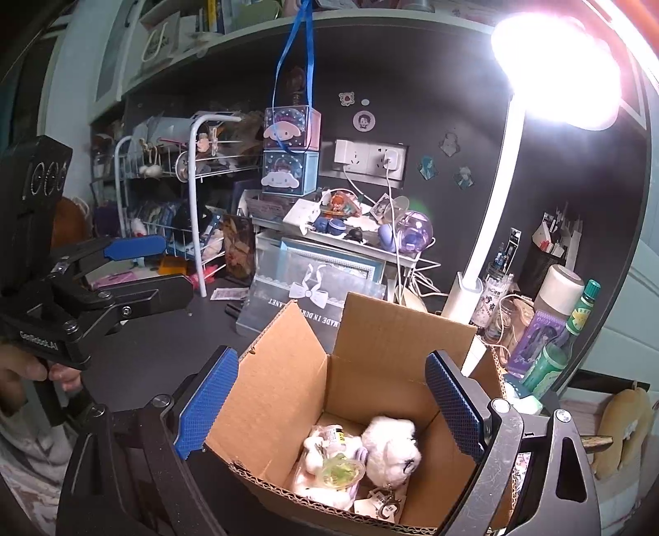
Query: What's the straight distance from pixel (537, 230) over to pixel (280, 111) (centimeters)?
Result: The distance is about 57.4 centimeters.
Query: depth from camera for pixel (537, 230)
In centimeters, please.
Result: Close to 39.8 centimeters.
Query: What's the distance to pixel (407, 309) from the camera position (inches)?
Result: It's 8.8 inches away.
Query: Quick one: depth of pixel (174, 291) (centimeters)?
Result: The depth is 11.5 centimeters.
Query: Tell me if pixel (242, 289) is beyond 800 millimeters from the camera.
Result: No
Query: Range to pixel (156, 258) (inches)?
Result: About 22.6 inches from the camera.
